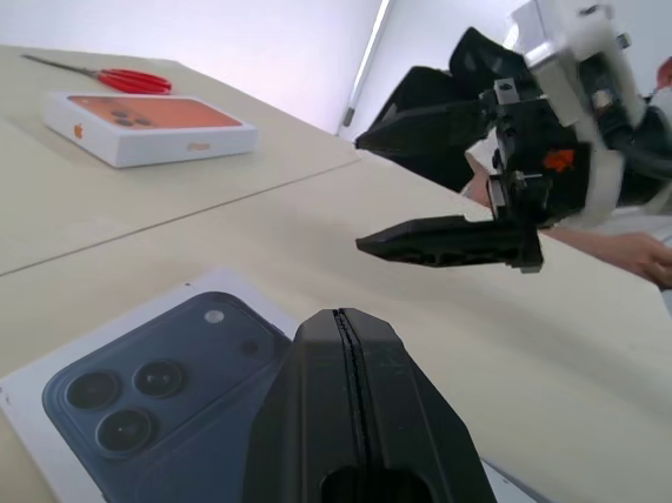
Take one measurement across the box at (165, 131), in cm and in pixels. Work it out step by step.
True span ≈ 20.2 cm
Endpoints: (54, 129), (257, 134)
Span in pixels = √((257 - 54)² + (134 - 129)²) = 203 px
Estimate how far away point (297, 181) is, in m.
0.476
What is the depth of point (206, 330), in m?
0.197
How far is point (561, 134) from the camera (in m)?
0.208
